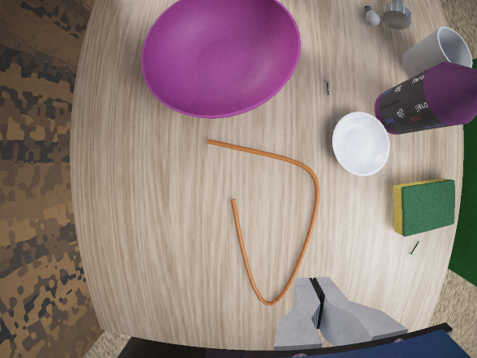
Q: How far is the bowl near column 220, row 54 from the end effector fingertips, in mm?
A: About 308 mm from the bowl near column 220, row 54.
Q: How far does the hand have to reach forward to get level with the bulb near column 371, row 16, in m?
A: 0.176 m ahead.
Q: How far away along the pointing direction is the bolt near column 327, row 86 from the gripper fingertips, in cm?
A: 19.3 cm along the approach axis.
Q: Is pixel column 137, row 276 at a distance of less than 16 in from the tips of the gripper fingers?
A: yes
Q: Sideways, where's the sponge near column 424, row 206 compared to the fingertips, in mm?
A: My estimate is 214 mm right.
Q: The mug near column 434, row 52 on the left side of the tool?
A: no
